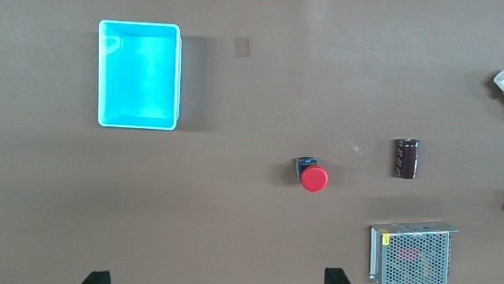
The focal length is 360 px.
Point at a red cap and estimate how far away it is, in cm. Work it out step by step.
Pixel: (313, 178)
Edges: (301, 178), (328, 178)
Size in the image = 328 − 301 = 27 px
True size ≈ 3.9 cm
Distance from the camera = focal length × true size ÷ size in the image = 360 × 3.9 ÷ 27 = 52.0 cm
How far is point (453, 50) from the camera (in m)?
0.570
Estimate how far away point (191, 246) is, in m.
0.607
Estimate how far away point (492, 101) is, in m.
0.583
